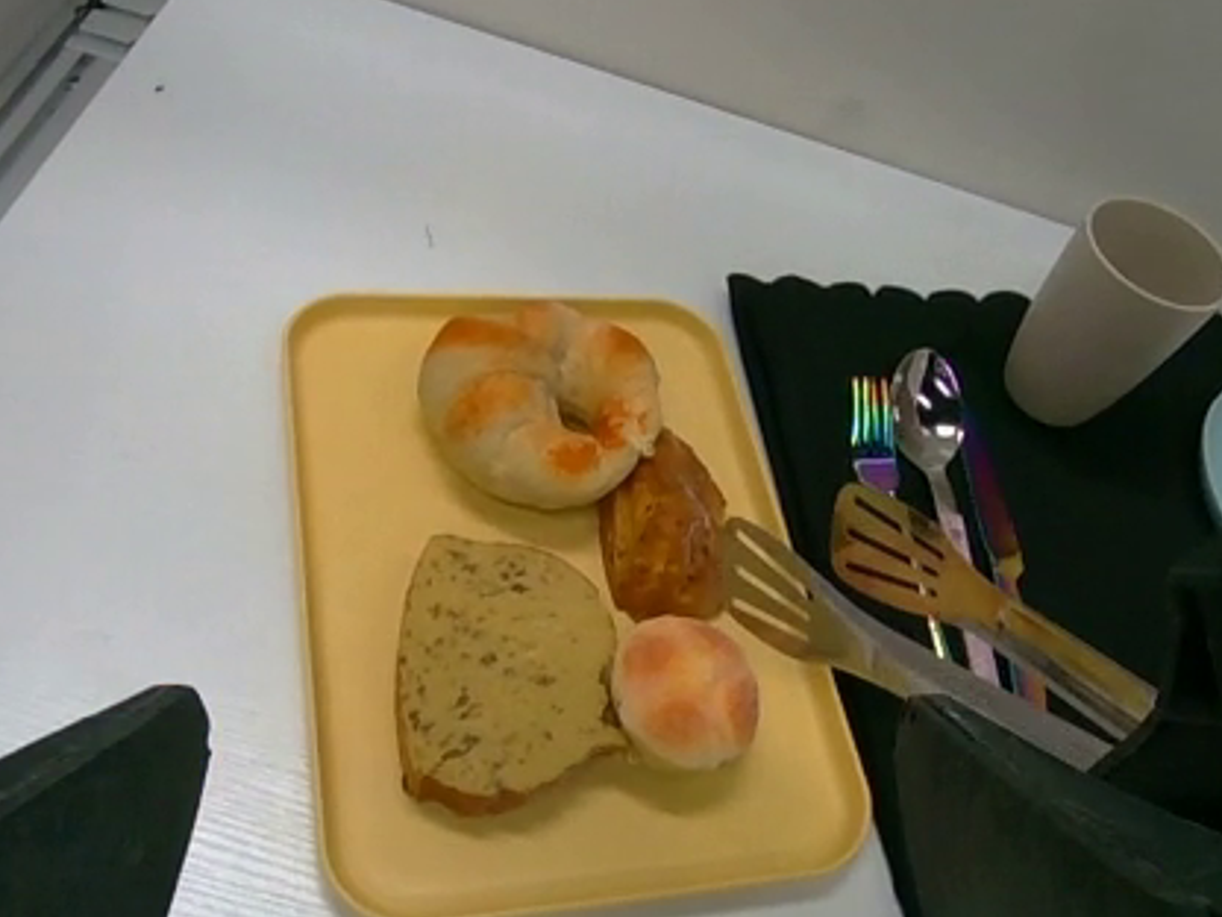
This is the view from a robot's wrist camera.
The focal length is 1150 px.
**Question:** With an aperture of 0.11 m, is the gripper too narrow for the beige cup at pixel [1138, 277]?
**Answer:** no

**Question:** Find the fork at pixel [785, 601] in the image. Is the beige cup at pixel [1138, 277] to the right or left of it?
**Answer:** right

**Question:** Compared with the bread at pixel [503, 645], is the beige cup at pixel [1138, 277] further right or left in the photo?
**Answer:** right

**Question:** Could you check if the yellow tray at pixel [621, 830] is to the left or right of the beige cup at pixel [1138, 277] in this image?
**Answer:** left

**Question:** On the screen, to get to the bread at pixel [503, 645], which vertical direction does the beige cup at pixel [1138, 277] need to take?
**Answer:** down

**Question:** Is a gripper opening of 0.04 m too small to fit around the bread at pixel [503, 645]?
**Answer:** yes

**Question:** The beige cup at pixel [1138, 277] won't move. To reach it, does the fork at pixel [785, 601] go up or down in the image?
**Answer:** up

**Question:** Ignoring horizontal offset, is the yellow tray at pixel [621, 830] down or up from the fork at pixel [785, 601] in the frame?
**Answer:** down

